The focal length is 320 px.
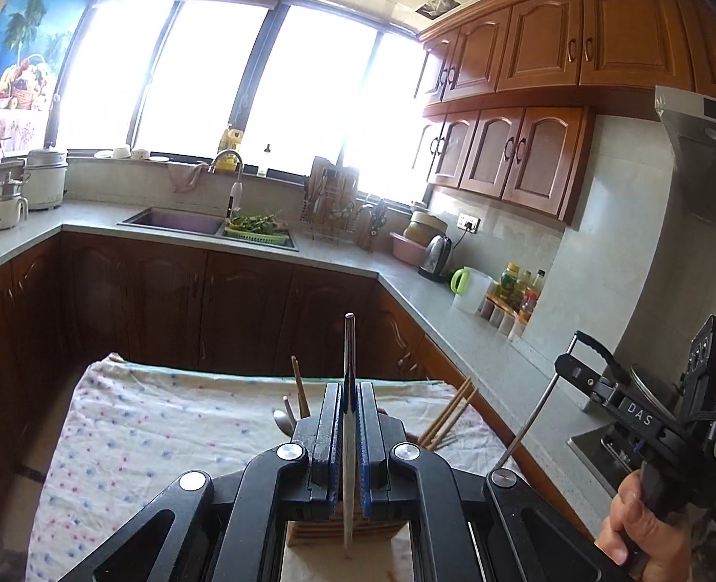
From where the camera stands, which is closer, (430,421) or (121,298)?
(430,421)

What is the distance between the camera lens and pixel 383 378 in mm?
1154

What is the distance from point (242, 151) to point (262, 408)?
1.60m

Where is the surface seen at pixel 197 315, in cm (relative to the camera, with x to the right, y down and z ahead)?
(-66.9, 9.3, 119.4)

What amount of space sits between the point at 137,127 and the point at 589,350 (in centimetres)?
237.7

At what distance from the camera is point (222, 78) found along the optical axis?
143.7 centimetres

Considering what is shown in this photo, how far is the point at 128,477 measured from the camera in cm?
26.8

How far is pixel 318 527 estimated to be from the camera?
0.873ft

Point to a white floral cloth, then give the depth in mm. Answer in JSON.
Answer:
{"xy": [156, 436], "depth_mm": 350}

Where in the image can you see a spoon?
(283, 417)

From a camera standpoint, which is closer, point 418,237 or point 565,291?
point 565,291

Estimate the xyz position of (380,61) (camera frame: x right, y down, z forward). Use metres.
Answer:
(0.163, -1.494, 1.651)

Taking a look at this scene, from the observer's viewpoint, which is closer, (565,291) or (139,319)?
(565,291)

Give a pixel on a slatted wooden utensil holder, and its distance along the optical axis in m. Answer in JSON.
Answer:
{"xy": [320, 533], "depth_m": 0.273}

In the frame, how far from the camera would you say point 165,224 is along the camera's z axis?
1.36 m

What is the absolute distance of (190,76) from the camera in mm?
1366

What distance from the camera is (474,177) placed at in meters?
1.26

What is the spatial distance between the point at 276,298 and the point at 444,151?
1114mm

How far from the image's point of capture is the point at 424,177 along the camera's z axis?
162.9 centimetres

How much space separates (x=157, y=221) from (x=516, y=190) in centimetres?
161.2
